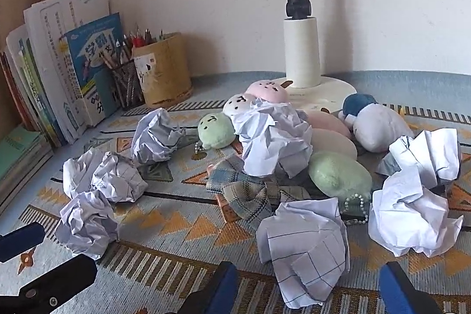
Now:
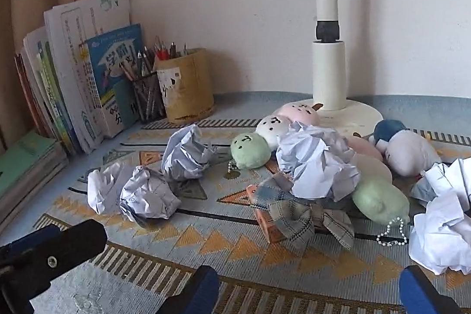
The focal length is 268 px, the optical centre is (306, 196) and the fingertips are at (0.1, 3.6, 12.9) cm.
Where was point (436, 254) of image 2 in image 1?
[392, 233]
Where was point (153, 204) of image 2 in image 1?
[120, 188]
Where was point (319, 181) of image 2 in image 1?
[265, 158]
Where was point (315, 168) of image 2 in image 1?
[260, 144]
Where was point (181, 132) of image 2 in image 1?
[149, 116]
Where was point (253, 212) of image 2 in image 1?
[212, 192]
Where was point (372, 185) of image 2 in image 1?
[329, 161]
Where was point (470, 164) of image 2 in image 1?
[439, 137]
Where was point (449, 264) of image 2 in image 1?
[411, 245]
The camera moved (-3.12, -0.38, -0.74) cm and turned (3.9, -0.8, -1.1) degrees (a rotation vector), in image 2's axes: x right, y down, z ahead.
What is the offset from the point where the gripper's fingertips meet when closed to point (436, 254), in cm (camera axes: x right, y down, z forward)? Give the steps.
In image 1: (392, 233)
Lens distortion: too large to triangulate
Depth ≈ 15.2 cm
Right of the camera ≈ 8.2 cm
Down from the camera ≈ 3.6 cm
Offset = (right, down, depth) - fingertips = (8.2, 3.6, 15.2) - (0.1, 3.6, 12.9) = (8.1, 0.0, 2.3) cm
If I closed now, would that point be between the fingertips? no
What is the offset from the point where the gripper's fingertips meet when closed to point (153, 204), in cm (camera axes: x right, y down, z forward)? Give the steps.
In image 1: (120, 188)
Lens distortion: too large to triangulate
Depth ≈ 20.9 cm
Right of the camera ≈ -13.5 cm
Down from the camera ≈ 0.6 cm
Offset = (right, down, depth) - fingertips = (-13.5, 0.6, 20.9) - (0.1, 3.6, 12.9) = (-13.6, -3.0, 8.0) cm
If I closed now, would that point be between the fingertips? no
